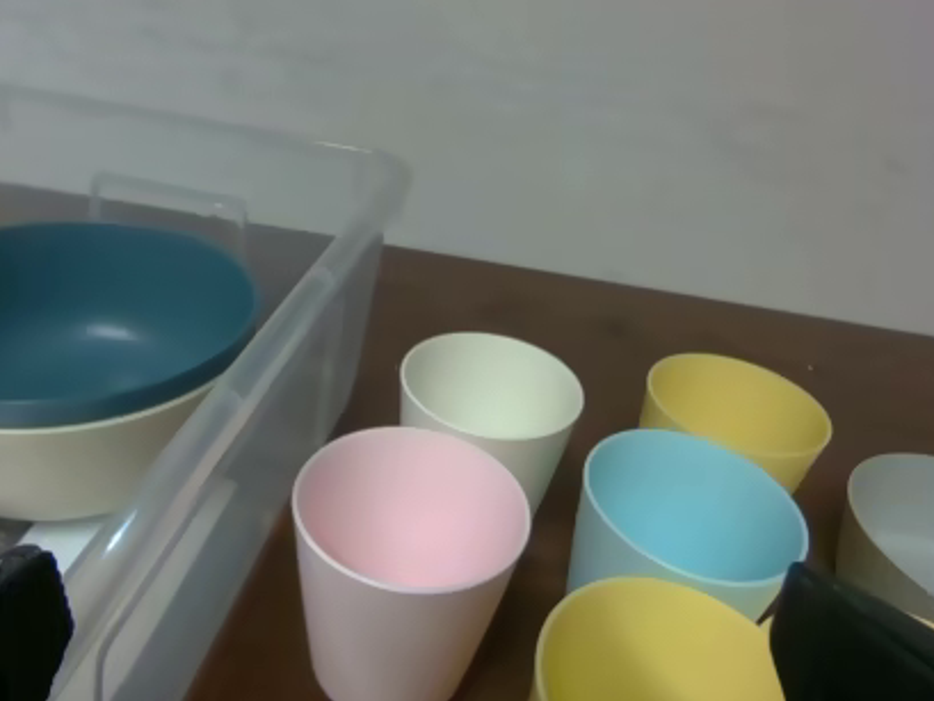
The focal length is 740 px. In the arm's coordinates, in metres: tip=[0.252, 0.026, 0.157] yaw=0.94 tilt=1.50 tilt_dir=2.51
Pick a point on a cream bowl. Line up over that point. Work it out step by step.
Cream bowl: at (5, 453)
Spot straight below the gripper: below the image
Offset right in the image ≈ -0.139 m
Offset up in the image ≈ 0.145 m
Image right, in the arm's axes = (cos(yaw), sin(yaw)) = (cos(0.94), sin(0.94)) = (0.590, 0.808)
Image up, in the arm's axes = (-sin(yaw), cos(yaw)) = (-0.808, 0.590)
Move = offset right × image right + offset up × image up = -0.139 × (0.590, 0.808) + 0.145 × (-0.808, 0.590) = (-0.199, -0.027) m
New position = tip + move = (0.252, 0.026) + (-0.199, -0.027) = (0.053, -0.001) m
Length of the move = √((-0.199)² + (-0.027)²) = 0.201 m
Lined up before moving (within 0.02 m)? 0.201 ≥ 0.02, so no
